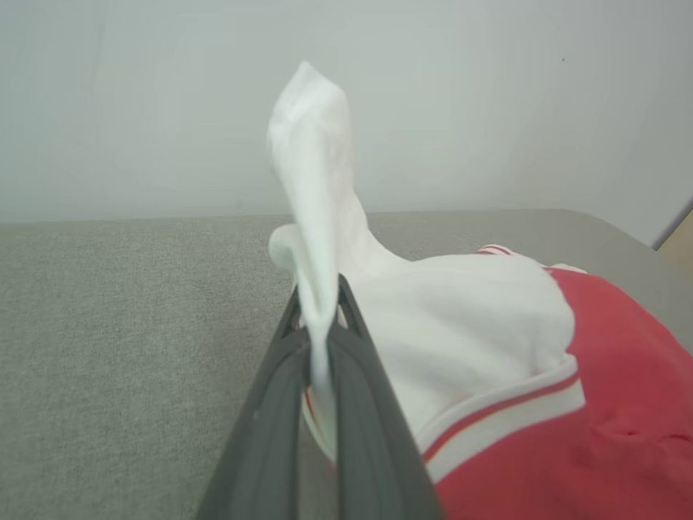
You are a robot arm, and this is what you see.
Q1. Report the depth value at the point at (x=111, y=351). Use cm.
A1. 18.3

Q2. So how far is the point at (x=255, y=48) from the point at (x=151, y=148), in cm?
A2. 17.1

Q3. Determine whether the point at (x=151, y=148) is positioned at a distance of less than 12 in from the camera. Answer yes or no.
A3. No.

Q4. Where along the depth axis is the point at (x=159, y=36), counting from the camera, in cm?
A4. 35.4

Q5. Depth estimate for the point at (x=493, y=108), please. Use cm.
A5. 60.4

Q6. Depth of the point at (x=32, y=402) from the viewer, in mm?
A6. 149

